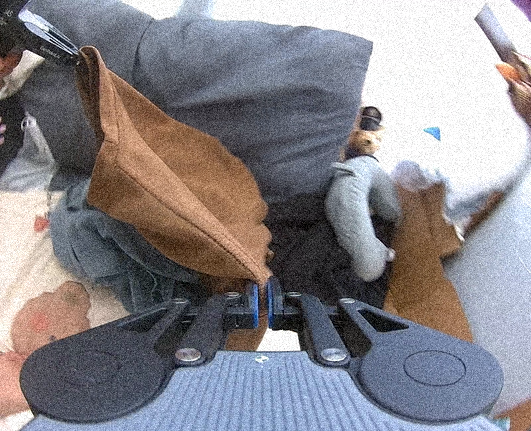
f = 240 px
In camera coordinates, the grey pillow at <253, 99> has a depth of 448 mm.
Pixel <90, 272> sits 310 mm from the camera.
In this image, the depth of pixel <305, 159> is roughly 529 mm.
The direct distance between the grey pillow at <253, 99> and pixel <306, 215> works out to 270 mm.
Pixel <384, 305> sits 632 mm from the camera.
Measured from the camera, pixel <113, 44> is 352 mm away.
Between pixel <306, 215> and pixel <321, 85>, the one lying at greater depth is pixel <306, 215>.
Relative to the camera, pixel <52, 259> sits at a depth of 340 mm.
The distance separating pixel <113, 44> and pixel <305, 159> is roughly 506 mm.
